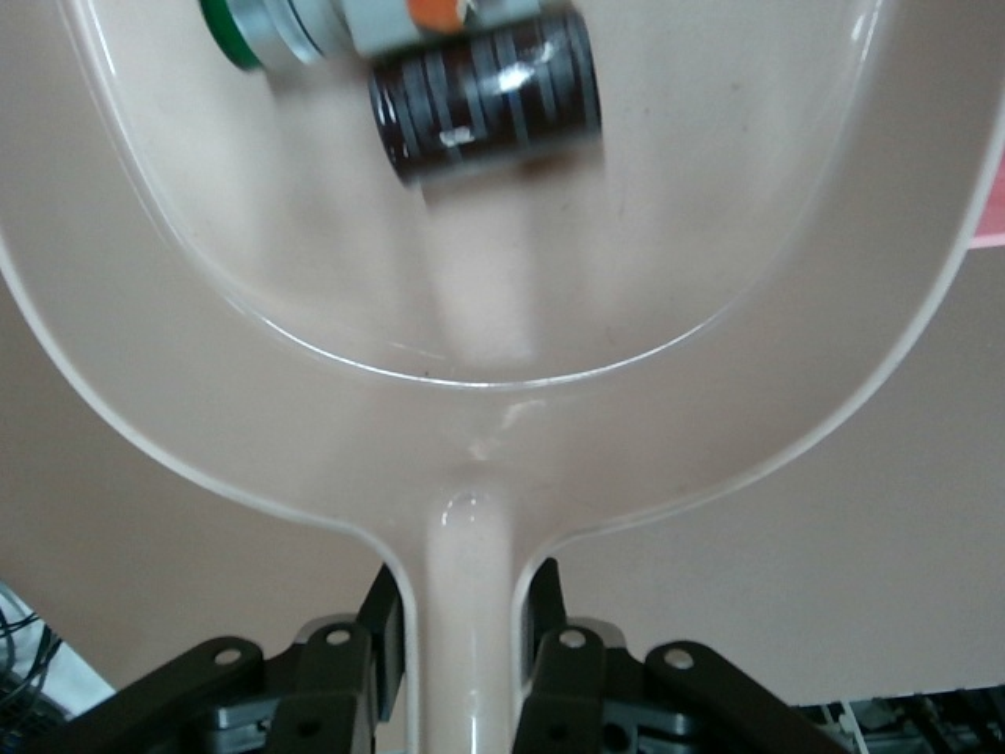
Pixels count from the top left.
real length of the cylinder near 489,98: 5.7 centimeters.
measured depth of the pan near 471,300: 17.6 centimeters.
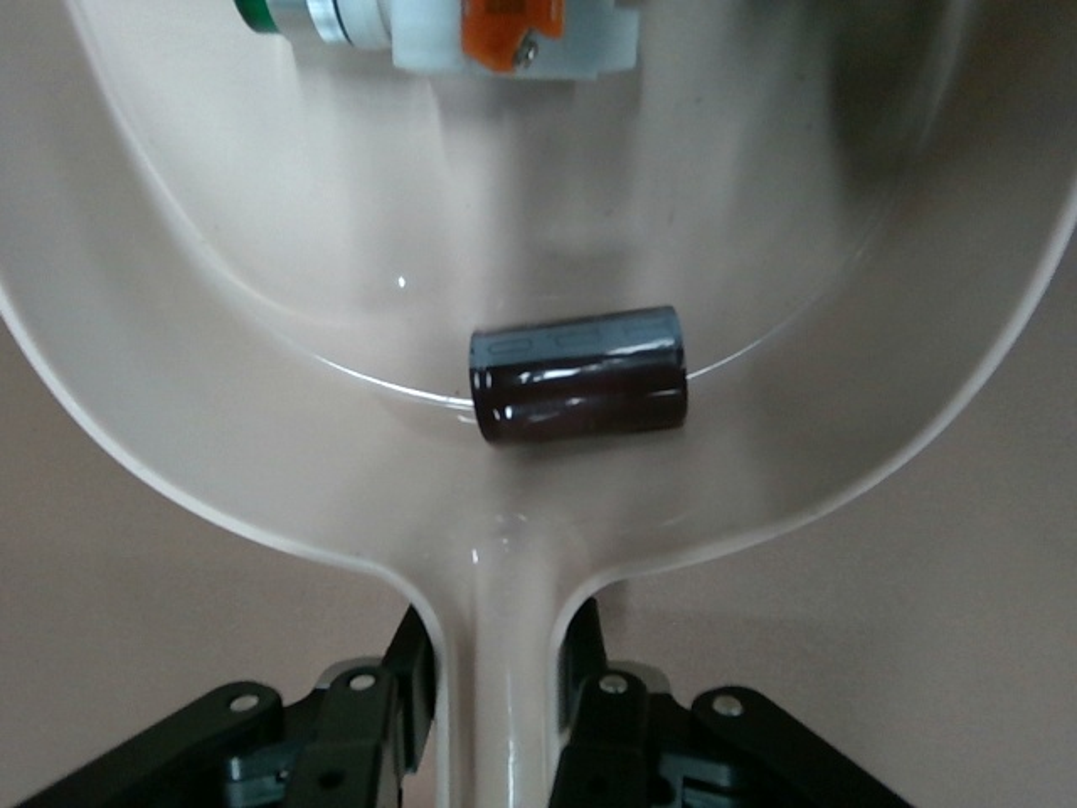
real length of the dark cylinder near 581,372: 5.6 centimeters.
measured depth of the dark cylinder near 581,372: 17.3 centimeters.
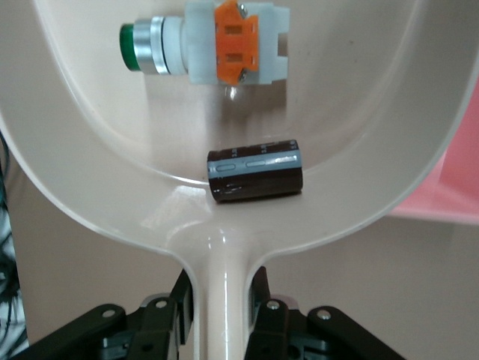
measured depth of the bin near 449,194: 33.3 centimeters.
